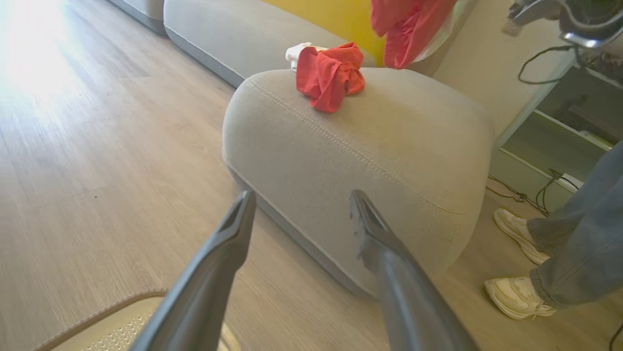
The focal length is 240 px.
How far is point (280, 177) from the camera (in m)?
0.512
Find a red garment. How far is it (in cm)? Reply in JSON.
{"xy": [329, 78], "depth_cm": 41.1}
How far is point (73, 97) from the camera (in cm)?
80.8
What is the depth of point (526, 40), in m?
1.290
